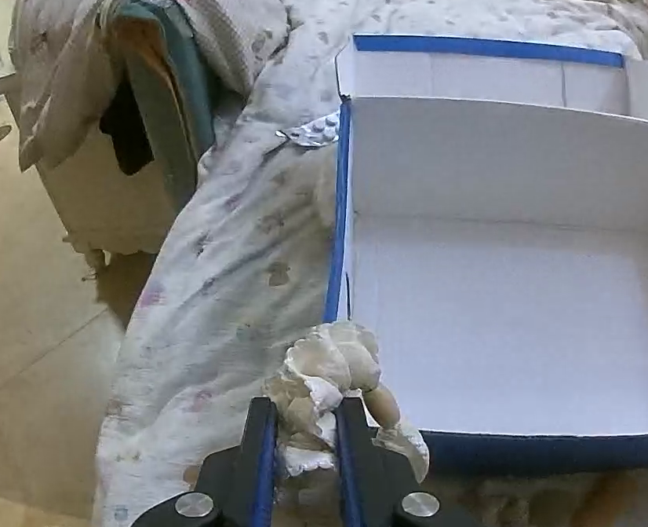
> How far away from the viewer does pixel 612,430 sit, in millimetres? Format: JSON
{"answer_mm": 289}
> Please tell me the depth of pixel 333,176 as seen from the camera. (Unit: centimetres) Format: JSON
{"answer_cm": 49.0}
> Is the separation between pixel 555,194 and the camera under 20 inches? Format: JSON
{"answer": true}
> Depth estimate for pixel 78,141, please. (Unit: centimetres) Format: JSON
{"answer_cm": 65.6}
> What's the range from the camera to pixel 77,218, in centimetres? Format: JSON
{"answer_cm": 100.9}
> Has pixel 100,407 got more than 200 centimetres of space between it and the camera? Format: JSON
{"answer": false}
